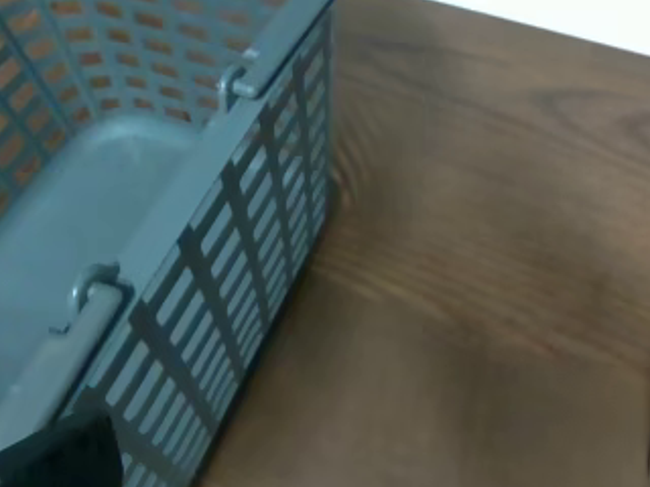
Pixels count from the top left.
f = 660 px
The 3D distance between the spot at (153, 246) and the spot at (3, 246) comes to 34.7 centimeters.
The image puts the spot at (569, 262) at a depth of 51.2 centimeters.
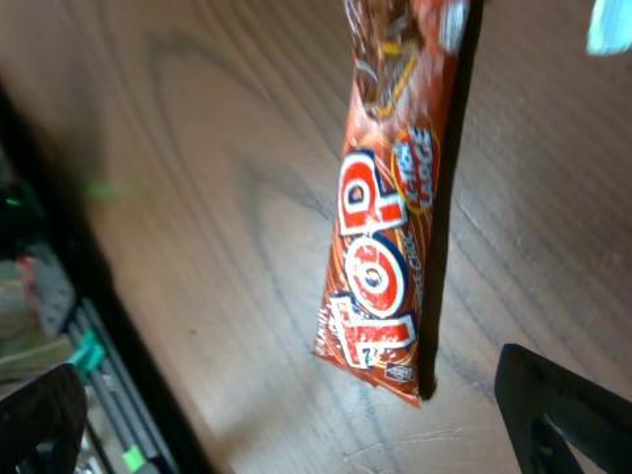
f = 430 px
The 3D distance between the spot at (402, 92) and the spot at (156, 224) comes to 18.7 centimeters.
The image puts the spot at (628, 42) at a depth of 12.1 centimeters.
